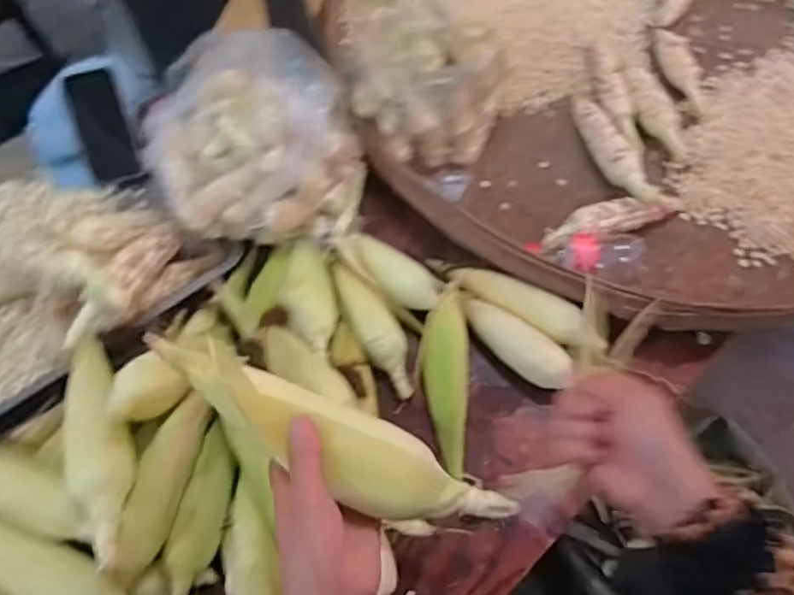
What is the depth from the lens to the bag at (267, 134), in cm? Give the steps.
Edges: (142, 148), (361, 148)
Physical size across the view ≈ 28.8 cm
Size in the image = 361 - 142 = 219 px
Focal length ≈ 620 px
Distance from the camera = focal length · physical size / size in the image = 620 · 28.8 / 219 = 81.5 cm
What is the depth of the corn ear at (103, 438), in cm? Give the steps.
Edges: (91, 334), (106, 570)
Physical size across the view ≈ 24.1 cm
Size in the image = √((106 - 91)² + (570 - 334)²) = 236 px
Distance from the camera = focal length · physical size / size in the image = 620 · 24.1 / 236 = 63.3 cm
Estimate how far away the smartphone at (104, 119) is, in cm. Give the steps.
Edges: (83, 72), (123, 187)
Physical size across the view ≈ 17.9 cm
Size in the image = √((123 - 83)² + (187 - 72)²) = 122 px
Distance from the camera = focal length · physical size / size in the image = 620 · 17.9 / 122 = 91.0 cm
